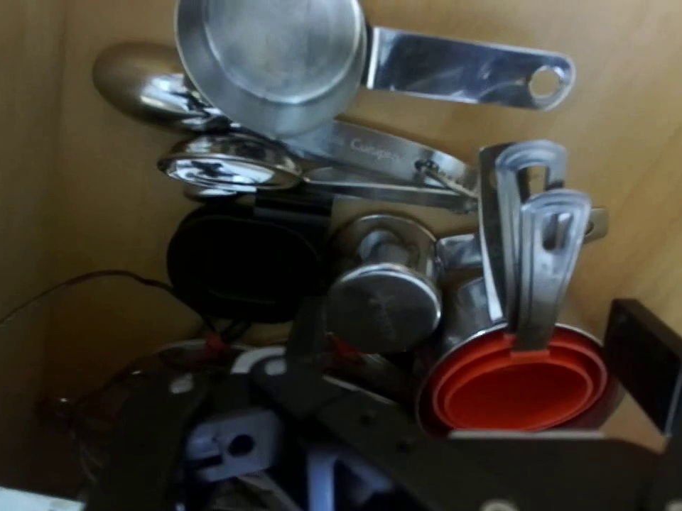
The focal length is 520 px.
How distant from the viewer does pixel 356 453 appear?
3.30 inches

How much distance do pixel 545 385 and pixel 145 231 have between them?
0.179 m

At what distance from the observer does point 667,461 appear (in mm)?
76

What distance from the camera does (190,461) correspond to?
0.091 meters

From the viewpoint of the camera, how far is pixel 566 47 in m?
0.174

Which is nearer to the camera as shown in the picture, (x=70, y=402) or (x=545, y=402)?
(x=545, y=402)

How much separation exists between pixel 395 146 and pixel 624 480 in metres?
0.137

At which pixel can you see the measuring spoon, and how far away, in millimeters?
(521, 397), 217 millimeters

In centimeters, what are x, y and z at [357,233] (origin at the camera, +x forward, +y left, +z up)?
(21.6, -0.7, 0.9)

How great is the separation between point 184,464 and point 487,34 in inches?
6.22

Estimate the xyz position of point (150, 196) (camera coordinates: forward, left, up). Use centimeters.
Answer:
(21.6, 7.7, 2.4)

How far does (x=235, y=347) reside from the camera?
25.1 centimetres

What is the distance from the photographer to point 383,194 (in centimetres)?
20.1

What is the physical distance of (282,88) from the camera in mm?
182

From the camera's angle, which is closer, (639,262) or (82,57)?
(82,57)

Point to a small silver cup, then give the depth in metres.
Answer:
(384, 304), 0.203 metres

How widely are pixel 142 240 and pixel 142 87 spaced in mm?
71

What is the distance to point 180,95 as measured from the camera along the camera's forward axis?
0.599 feet

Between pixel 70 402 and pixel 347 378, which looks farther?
pixel 70 402

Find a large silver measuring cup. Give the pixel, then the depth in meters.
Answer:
(283,49), 0.175 meters
